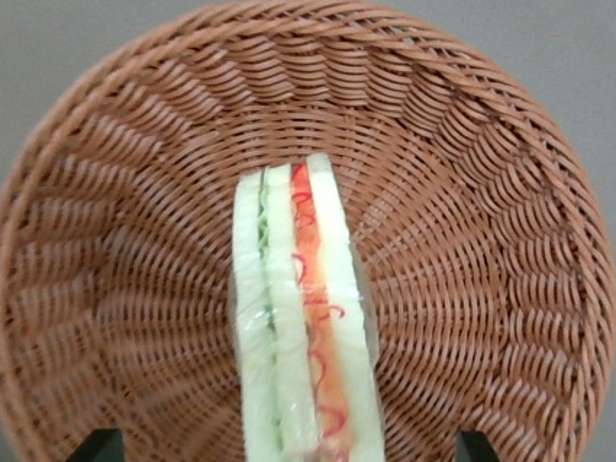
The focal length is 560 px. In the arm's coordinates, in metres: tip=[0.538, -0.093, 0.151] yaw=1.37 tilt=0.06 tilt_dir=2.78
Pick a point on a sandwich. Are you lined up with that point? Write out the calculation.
Sandwich: at (300, 339)
Where the gripper would land: (299, 403)
Gap right in the image ≈ 0.000 m
Gap up in the image ≈ 0.018 m
Image right, in the arm's axes = (cos(yaw), sin(yaw)) = (cos(1.37), sin(1.37)) = (0.199, 0.980)
Image up, in the arm's axes = (-sin(yaw), cos(yaw)) = (-0.980, 0.199)
Move = gap right * image right + gap up * image up = 0.000 * (0.199, 0.980) + 0.018 * (-0.980, 0.199) = (-0.018, 0.004) m
Goal = tip + move = (0.538, -0.093) + (-0.018, 0.004) = (0.520, -0.089) m
Length of the move = sqrt((-0.018)^2 + 0.004^2) = 0.018 m
Lined up (within 0.02 m)? 0.018 < 0.02, so yes
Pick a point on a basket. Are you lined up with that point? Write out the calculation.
Basket: at (86, 194)
Where the gripper would land: (299, 403)
Gap right in the image ≈ -0.106 m
Gap up in the image ≈ 0.072 m
Image right, in the arm's axes = (cos(yaw), sin(yaw)) = (cos(1.37), sin(1.37)) = (0.199, 0.980)
Image up, in the arm's axes = (-sin(yaw), cos(yaw)) = (-0.980, 0.199)
Move = gap right * image right + gap up * image up = -0.106 * (0.199, 0.980) + 0.072 * (-0.980, 0.199) = (-0.092, -0.090) m
Goal = tip + move = (0.538, -0.093) + (-0.092, -0.090) = (0.446, -0.183) m
Length of the move = sqrt((-0.092)^2 + (-0.090)^2) = 0.129 m
Lined up (within 0.02 m)? 0.129 >= 0.02, so no
